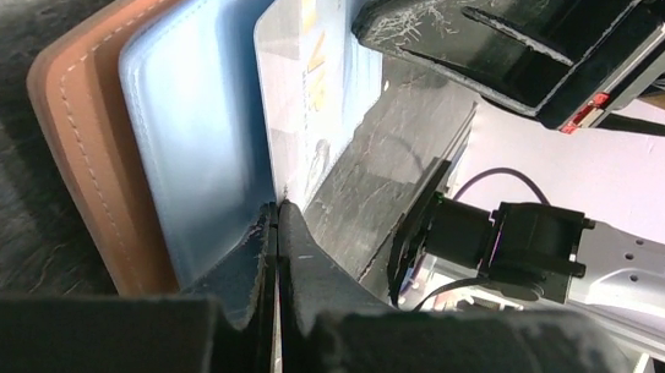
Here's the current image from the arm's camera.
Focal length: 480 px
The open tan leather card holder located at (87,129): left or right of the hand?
For the open tan leather card holder located at (87,129), it's left.
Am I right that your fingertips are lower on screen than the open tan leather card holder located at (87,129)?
Yes.
